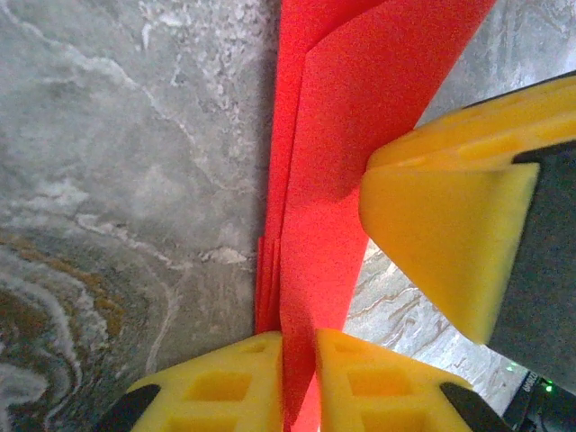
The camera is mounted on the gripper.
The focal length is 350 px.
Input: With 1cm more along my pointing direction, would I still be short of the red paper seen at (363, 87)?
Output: yes
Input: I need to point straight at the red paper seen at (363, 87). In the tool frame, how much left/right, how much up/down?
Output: 1.6cm right / 6.3cm up
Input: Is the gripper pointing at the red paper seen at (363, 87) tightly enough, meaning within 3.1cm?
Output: no
